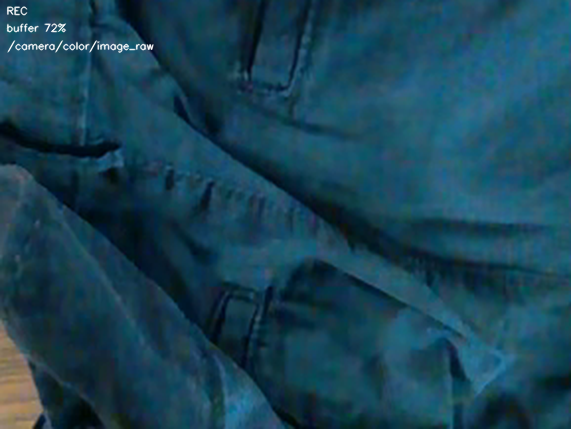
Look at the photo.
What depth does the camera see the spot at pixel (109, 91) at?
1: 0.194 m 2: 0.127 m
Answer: 1
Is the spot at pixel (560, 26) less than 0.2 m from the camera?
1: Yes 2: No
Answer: 2
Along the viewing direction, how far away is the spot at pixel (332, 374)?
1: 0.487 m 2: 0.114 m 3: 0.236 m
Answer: 3
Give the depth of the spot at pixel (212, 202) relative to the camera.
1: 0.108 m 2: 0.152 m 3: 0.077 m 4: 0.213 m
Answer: 4
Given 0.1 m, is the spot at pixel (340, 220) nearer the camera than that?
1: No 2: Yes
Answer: 1
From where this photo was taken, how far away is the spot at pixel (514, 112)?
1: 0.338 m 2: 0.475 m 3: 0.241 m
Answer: 3
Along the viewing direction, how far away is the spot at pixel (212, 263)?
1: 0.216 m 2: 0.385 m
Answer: 1
